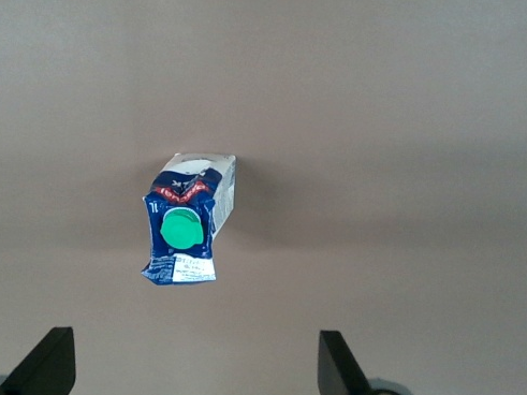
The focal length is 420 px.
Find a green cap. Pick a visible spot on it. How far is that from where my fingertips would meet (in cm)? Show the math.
Where the fingertips would meet: pixel (200, 340), depth ≈ 16.4 cm
Green cap: pixel (180, 228), depth ≈ 33.1 cm
Ahead = object depth - fingertip depth = 33.1 - 16.4 = 16.7 cm
Right of the fingertips ≈ -2.7 cm
Down from the fingertips ≈ -2.9 cm
Distance = √(ahead² + right² + down²) = √(16.7² + (-2.7)² + (-2.9)²) = 17.2 cm
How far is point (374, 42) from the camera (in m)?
0.462
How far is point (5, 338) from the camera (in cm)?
61.1
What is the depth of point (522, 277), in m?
0.524
